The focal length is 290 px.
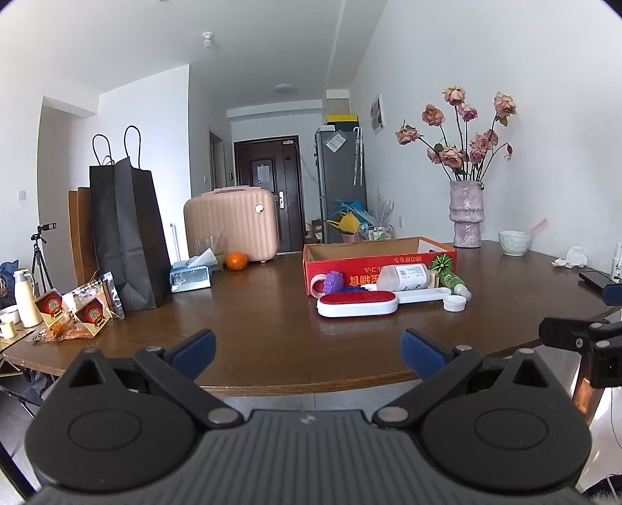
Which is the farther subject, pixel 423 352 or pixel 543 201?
pixel 543 201

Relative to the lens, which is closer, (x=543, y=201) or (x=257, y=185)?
(x=543, y=201)

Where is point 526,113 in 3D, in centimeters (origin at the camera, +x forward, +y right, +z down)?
(68.5, 74.1, -50.1)

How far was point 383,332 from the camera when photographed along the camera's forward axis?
1.289 feet

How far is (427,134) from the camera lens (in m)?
1.584

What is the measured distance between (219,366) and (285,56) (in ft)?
11.527

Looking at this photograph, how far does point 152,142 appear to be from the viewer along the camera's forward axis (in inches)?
108.13

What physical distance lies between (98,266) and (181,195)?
2.673 m

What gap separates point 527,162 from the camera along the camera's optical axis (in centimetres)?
75.4

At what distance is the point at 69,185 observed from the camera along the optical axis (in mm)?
2745

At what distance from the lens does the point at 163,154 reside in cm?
278.3

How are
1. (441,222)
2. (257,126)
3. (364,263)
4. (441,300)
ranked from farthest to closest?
(257,126)
(441,222)
(364,263)
(441,300)

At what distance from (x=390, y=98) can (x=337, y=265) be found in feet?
6.985

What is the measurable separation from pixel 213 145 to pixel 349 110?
209.2 centimetres

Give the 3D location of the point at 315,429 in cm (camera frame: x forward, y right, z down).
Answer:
(5.4, 0.1, 3.6)

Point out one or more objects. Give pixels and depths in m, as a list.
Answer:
- table [272,311]: 0.508 m

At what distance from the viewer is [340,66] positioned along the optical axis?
294.4cm

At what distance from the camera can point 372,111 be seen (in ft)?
8.552
